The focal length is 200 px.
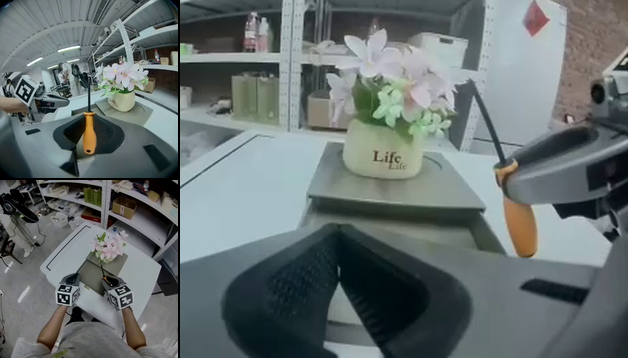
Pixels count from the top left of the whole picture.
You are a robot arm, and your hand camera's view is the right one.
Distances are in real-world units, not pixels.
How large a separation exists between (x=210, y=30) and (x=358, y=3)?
149.7 centimetres

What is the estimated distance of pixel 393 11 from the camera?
1192 millimetres

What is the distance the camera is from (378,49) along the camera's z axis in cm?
19.3

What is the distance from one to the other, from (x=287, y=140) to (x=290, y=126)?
2.106ft

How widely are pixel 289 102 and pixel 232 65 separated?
1.12m

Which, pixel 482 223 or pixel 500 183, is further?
pixel 482 223

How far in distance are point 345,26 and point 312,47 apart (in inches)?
26.22

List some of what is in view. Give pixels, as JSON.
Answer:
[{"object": "container", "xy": [398, 229]}, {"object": "screwdriver", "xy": [517, 221]}]

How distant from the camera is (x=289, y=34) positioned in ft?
2.38

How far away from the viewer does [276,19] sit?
3.491 feet

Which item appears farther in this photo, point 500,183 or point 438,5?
point 438,5

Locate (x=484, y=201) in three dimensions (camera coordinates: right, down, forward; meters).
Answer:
(0.154, 0.045, 0.416)

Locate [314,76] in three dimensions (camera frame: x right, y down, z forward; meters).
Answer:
(-0.654, -0.785, 1.333)

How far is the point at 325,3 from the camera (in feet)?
3.49

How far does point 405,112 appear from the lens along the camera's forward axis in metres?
0.22

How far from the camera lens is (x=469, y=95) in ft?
3.51

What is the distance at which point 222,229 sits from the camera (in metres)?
0.19

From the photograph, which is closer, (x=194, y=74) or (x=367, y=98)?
(x=367, y=98)
